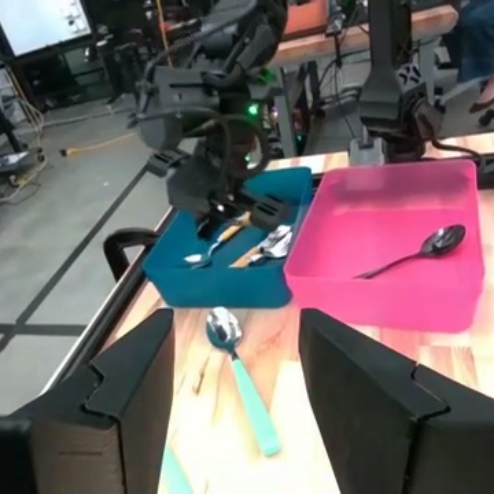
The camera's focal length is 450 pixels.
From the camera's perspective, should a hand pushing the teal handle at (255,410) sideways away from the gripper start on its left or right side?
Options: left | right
left

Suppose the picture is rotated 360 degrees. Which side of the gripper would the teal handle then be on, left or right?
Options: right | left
right

